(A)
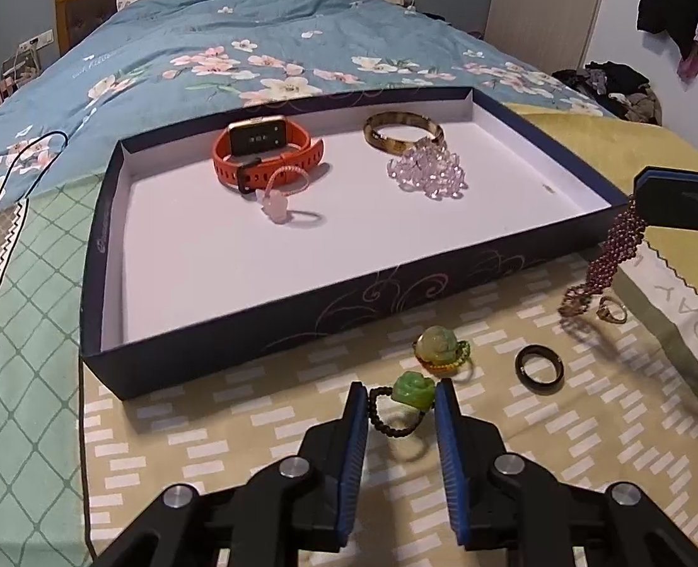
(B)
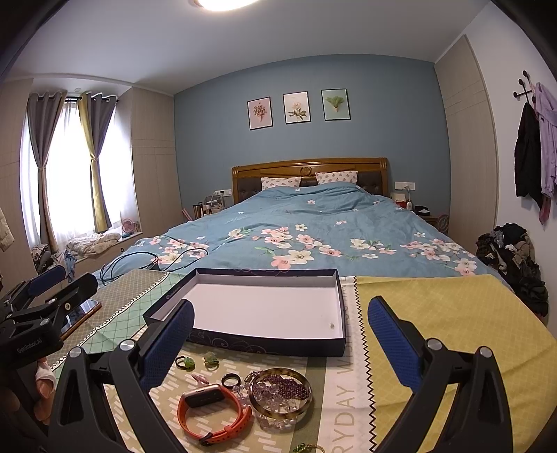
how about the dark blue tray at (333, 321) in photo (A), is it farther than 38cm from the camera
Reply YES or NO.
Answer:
NO
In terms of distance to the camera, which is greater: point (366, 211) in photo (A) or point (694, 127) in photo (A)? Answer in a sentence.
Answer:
It would be point (694, 127) in photo (A).
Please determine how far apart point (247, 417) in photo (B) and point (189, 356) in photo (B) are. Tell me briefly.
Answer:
About 12.4cm.
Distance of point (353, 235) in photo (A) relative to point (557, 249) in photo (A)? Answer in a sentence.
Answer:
It's about 11.1cm.
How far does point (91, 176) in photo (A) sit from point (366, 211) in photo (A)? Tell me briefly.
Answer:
Just about 21.5cm.
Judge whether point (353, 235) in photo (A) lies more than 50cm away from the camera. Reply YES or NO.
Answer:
NO
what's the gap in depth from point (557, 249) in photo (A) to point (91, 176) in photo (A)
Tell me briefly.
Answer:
Around 5.3cm, I think.
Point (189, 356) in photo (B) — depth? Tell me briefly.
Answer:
Looks like 23.6cm.
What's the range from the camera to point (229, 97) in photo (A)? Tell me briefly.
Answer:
Close to 46.2cm.
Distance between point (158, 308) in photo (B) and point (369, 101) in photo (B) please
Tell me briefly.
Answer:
Straight line: 259.0cm.
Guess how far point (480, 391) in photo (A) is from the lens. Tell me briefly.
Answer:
About 14.4cm from the camera.
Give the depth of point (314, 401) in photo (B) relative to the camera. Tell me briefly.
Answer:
Roughly 16.9cm.
